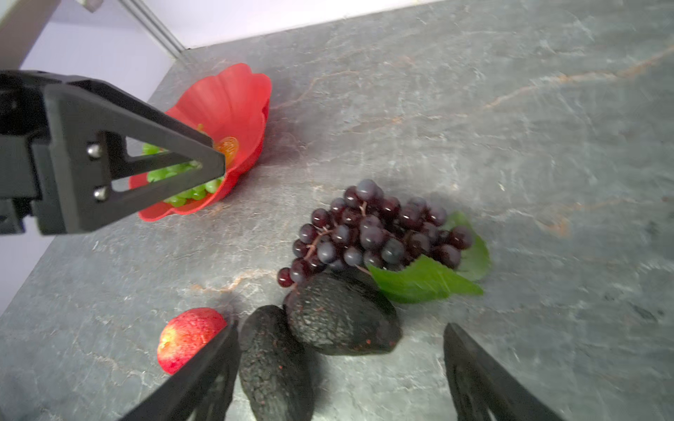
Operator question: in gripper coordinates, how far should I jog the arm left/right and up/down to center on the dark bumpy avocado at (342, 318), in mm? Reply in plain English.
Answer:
The sideways and vertical offset from the gripper's axis to the dark bumpy avocado at (342, 318) is 4 mm to the right and 58 mm down.
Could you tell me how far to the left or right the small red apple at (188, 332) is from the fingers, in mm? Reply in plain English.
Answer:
Lining my fingers up with the small red apple at (188, 332) takes a sideways move of 138 mm to the left.
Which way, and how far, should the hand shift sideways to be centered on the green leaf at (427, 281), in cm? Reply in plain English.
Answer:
Taken left-right from the claw, the green leaf at (427, 281) is located 6.0 cm to the right.
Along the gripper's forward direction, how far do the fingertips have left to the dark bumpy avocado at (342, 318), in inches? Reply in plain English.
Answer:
Along where the gripper points, the separation between its tips and the dark bumpy avocado at (342, 318) is 2.2 in.
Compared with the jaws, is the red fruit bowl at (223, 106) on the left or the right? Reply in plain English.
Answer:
From the hand's current position, the red fruit bowl at (223, 106) is to the left.
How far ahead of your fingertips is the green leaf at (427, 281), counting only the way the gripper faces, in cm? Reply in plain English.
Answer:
The green leaf at (427, 281) lies ahead of the gripper tips, along the gripper axis, by 5.7 cm.
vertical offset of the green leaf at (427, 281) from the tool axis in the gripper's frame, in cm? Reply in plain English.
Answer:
The TCP, moving up or down in the end effector's frame to center on the green leaf at (427, 281), needs to go 2.8 cm down.
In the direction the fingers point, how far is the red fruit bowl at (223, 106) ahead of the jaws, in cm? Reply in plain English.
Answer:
In the gripper's forward direction, the gap from the tips to the red fruit bowl at (223, 106) measures 37.6 cm.
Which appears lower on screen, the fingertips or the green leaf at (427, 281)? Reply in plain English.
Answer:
In the picture, the fingertips appear lower than the green leaf at (427, 281).
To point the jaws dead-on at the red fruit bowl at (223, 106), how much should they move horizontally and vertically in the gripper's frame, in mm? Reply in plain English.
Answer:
The sideways and vertical offset from the gripper's axis to the red fruit bowl at (223, 106) is 197 mm to the left and 44 mm up.
